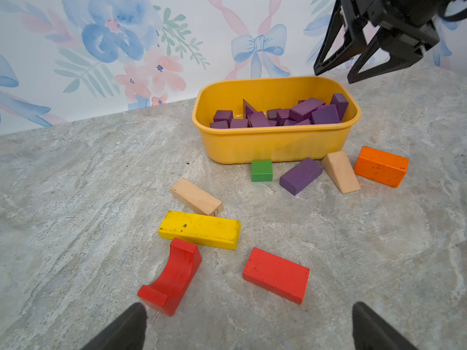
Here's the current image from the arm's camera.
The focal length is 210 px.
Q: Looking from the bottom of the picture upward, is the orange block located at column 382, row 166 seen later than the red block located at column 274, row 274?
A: yes
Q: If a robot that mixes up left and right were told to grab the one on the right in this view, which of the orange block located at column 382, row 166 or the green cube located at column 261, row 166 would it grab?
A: the green cube
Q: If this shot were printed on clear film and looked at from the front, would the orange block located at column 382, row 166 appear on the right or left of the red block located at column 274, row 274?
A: right
